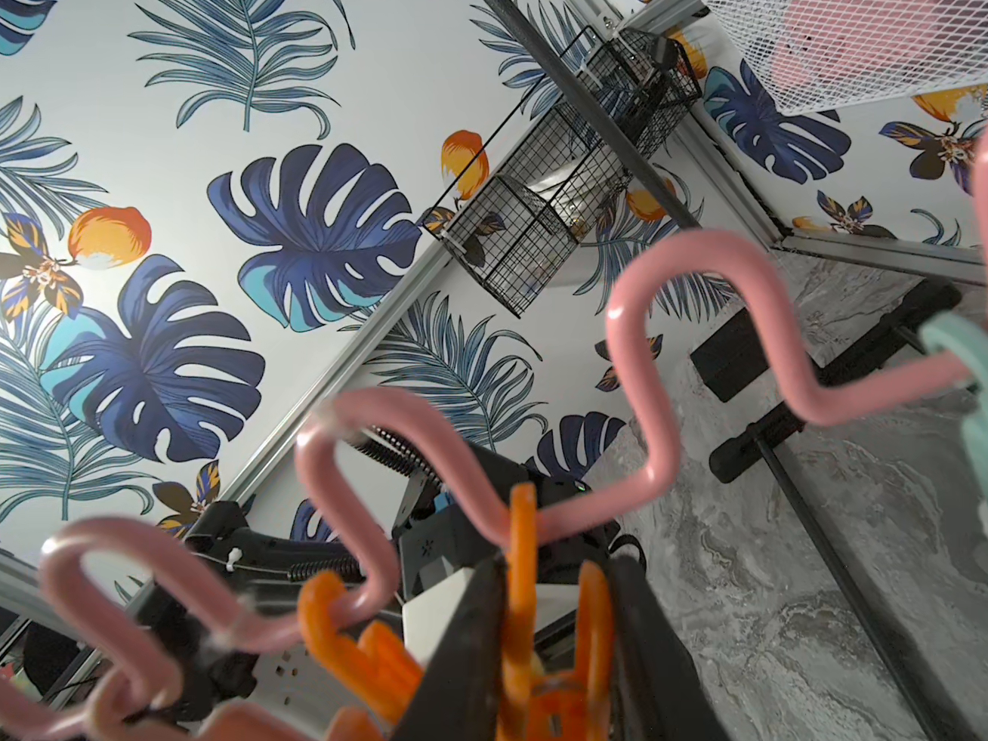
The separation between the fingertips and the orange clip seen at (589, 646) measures 1.0 cm.
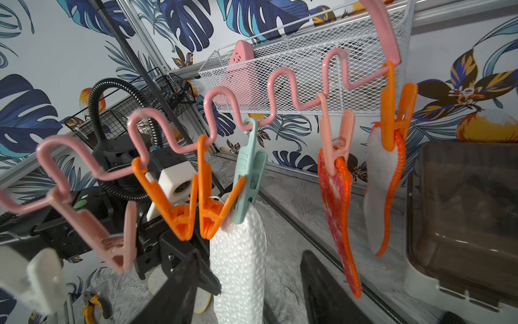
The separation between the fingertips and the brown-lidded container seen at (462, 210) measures 28.8 cm.
